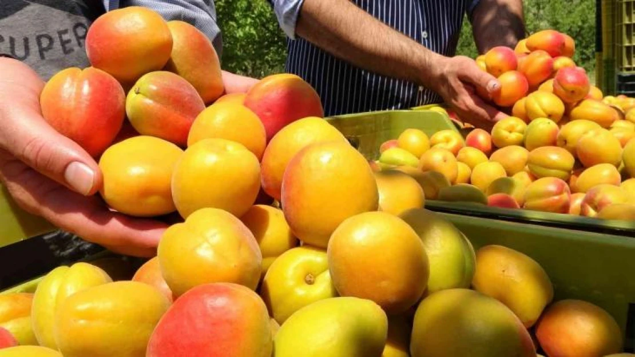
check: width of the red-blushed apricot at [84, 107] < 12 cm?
yes
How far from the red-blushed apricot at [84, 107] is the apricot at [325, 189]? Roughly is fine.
about 15 cm
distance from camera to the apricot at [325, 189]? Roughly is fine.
about 39 cm
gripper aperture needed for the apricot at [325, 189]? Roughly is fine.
about 5 cm
